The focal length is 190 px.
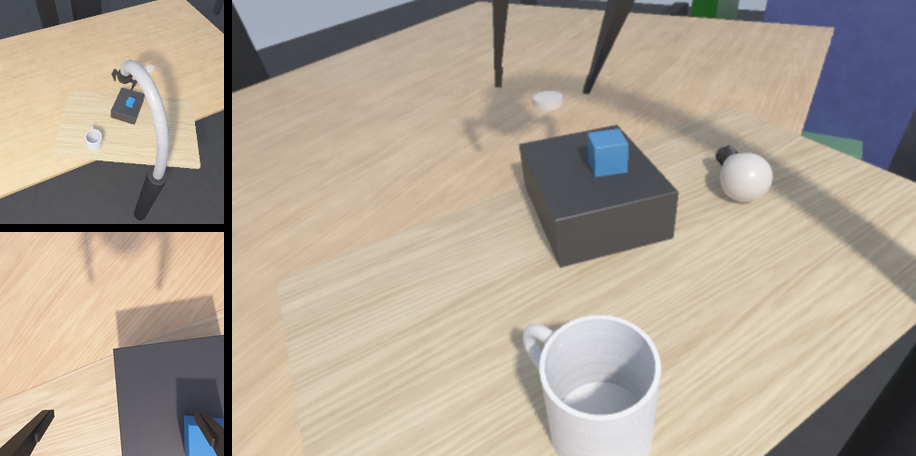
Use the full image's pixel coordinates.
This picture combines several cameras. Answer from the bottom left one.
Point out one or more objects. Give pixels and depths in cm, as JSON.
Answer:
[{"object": "box", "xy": [183, 390], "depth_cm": 18.1}, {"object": "block", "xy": [197, 439], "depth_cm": 14.1}]

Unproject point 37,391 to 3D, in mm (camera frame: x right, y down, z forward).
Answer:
(-117, 75, 296)

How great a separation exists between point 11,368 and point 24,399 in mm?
59

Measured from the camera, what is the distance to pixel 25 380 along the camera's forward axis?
307 mm

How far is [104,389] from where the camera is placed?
0.268m

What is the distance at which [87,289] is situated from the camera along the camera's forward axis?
0.302 m

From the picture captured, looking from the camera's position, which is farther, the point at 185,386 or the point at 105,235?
the point at 105,235

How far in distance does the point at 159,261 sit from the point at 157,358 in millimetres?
164

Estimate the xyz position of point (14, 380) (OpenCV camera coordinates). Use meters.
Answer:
(-0.160, 0.060, 0.312)

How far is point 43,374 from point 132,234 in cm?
26.4

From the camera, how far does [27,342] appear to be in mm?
317

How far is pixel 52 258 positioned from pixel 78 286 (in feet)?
0.254

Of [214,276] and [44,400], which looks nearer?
[214,276]

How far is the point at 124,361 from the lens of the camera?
20.2cm

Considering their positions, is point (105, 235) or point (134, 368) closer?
point (134, 368)

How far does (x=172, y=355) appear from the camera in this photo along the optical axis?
0.189 meters

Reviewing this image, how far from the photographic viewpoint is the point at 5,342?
12.99 inches

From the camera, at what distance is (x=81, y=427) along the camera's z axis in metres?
0.268
